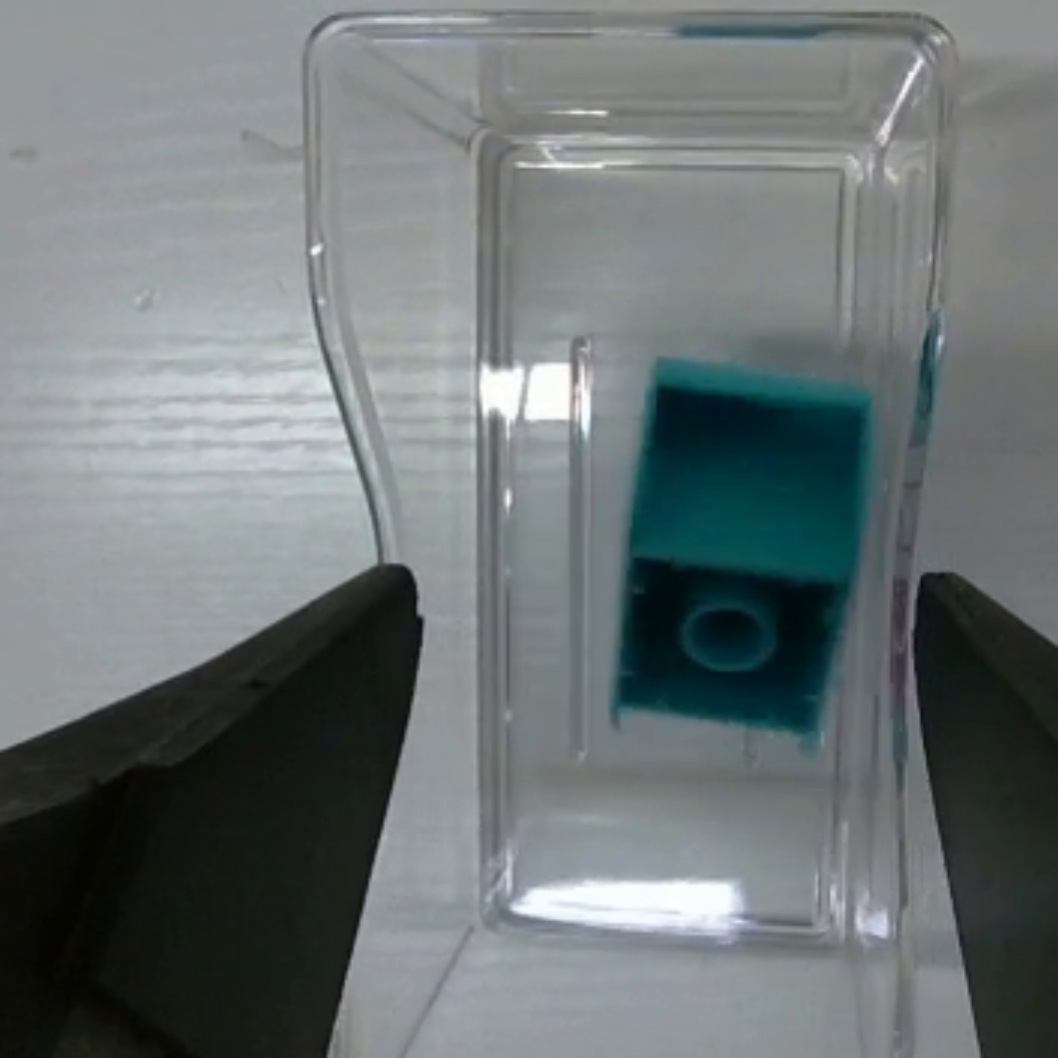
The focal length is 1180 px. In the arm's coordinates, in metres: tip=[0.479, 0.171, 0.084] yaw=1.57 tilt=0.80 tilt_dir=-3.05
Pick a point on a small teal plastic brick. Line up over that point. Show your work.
Small teal plastic brick: pixel (756, 457)
Going straight down, the gripper lands at: (681, 569)
Gap right in the image: about 0.010 m
Gap up in the image: about 0.015 m
Image right, in the arm's axes = (cos(yaw), sin(yaw)) = (cos(1.57), sin(1.57)) = (0.001, 1.000)
Image up, in the arm's axes = (-sin(yaw), cos(yaw)) = (-1.000, 0.001)
Move = gap right * image right + gap up * image up = 0.010 * (0.001, 1.000) + 0.015 * (-1.000, 0.001) = (-0.015, 0.010) m
Target = tip + move = (0.479, 0.171) + (-0.015, 0.010) = (0.464, 0.181) m
Length of the move = sqrt((-0.015)^2 + 0.010^2) = 0.018 m
Lined up before the move (within 0.02 m)? 0.018 < 0.02, so yes
